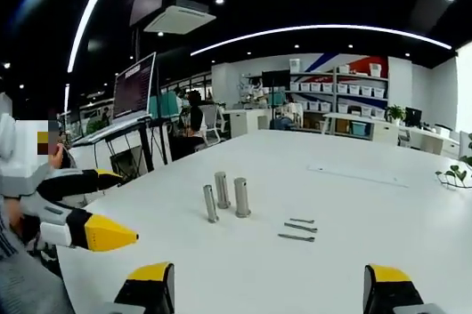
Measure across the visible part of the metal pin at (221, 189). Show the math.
Actual size ≈ 6.7 cm
Edges: (220, 171), (224, 208)
Size in pixels = sqrt((224 - 220)^2 + (208 - 171)^2) = 37 px
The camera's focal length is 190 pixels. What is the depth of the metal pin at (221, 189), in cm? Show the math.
Depth = focal length * actual size / size in pixels = 190 * 6.7 / 37 = 34.4 cm
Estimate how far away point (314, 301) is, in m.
0.162
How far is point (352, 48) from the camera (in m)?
3.888
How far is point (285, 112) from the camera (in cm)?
427.1
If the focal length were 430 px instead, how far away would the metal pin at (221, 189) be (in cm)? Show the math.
Depth = focal length * actual size / size in pixels = 430 * 6.7 / 37 = 77.9 cm
